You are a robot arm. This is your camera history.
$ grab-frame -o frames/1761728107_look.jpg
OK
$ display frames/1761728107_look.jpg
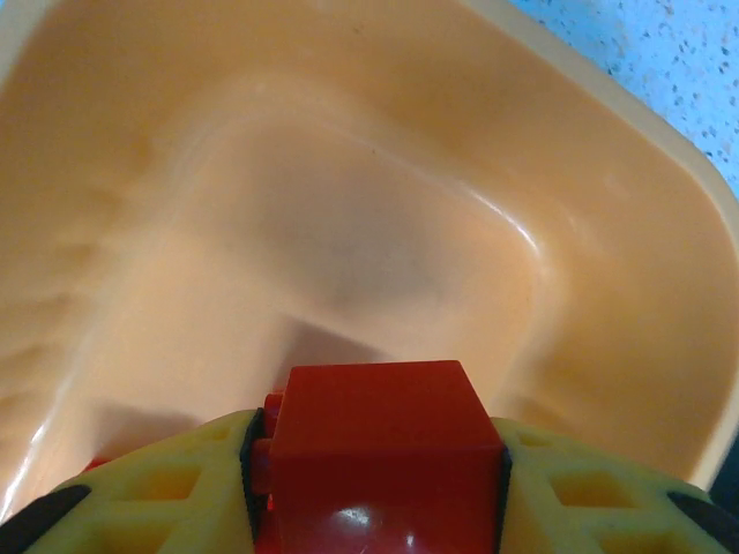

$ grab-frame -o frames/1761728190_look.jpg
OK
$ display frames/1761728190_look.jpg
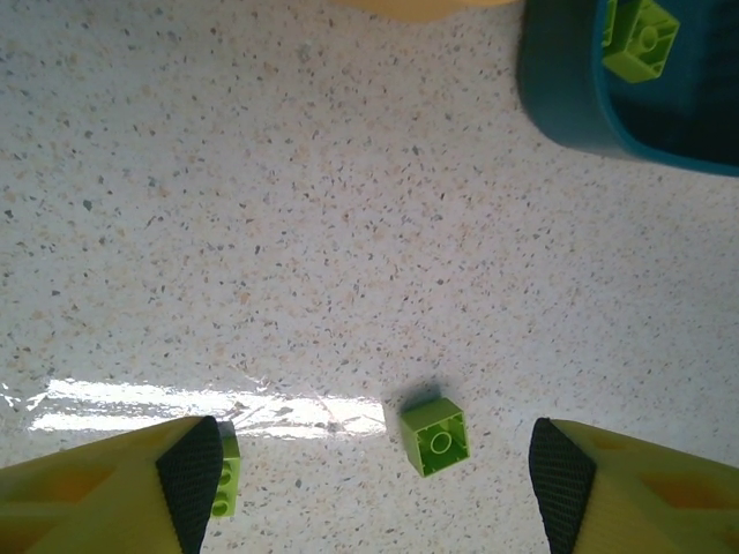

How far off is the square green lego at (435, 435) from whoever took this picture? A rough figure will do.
248 mm.
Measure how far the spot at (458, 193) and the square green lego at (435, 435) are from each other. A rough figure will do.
135 mm.
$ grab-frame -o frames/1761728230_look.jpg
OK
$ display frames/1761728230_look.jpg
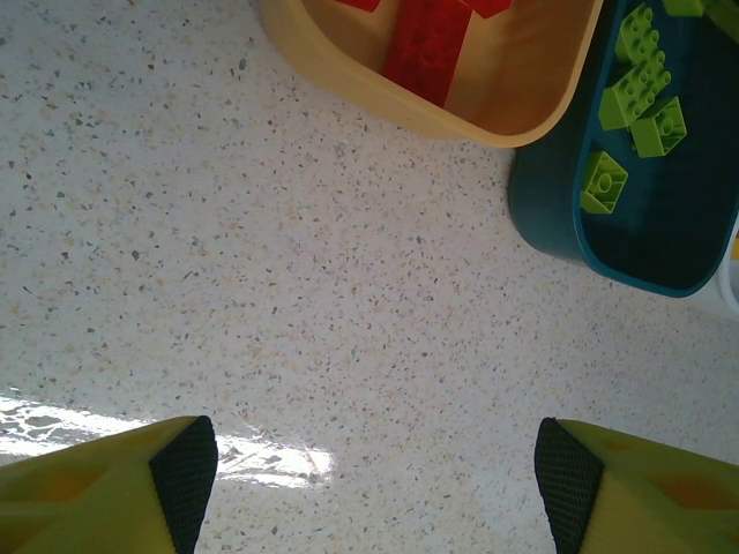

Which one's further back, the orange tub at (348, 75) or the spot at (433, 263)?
The spot at (433, 263).
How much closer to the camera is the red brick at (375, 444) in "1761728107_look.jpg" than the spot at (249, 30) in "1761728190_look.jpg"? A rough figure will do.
122 mm.
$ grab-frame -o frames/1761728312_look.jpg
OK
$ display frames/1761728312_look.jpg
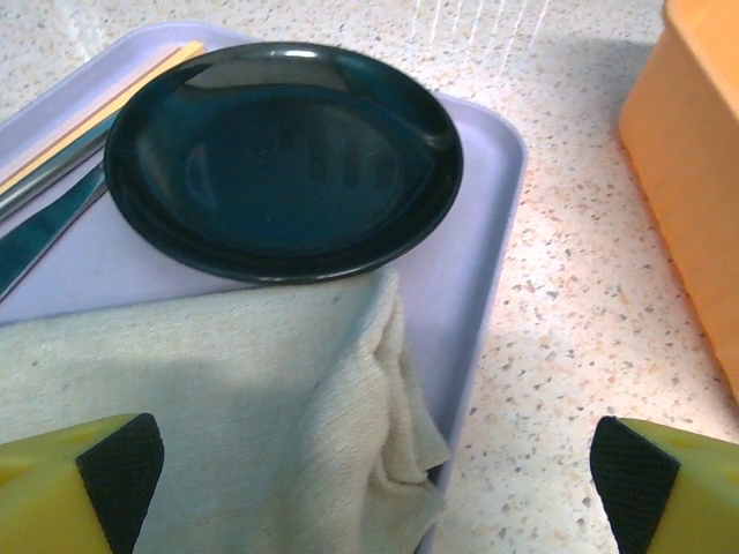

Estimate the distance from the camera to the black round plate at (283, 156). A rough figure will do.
198 mm.
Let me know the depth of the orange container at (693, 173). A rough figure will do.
185 mm.
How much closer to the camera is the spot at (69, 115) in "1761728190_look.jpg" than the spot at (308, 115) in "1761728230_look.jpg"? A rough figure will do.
56 mm.
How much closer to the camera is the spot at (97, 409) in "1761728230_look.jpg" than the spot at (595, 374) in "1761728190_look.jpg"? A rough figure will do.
108 mm.
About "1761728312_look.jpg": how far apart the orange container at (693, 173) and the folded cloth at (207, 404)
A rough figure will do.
206 mm.
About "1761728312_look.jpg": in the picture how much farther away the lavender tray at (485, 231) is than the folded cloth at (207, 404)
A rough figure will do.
71 mm.
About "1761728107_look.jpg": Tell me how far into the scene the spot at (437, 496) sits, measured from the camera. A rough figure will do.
76 mm.
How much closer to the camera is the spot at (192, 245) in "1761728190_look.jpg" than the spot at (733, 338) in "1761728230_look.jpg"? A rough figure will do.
258 mm.
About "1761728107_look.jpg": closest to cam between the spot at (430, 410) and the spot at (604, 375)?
The spot at (430, 410).
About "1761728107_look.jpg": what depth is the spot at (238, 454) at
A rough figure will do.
74 mm.
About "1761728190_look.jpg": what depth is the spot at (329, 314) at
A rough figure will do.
236 mm.
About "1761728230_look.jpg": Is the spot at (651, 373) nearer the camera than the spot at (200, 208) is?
Nope.
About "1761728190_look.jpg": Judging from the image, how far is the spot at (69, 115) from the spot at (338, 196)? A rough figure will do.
118 mm.
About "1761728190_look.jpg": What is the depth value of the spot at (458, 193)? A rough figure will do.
251 mm.
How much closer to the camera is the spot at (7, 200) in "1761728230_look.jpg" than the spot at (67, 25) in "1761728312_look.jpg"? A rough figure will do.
82 mm.
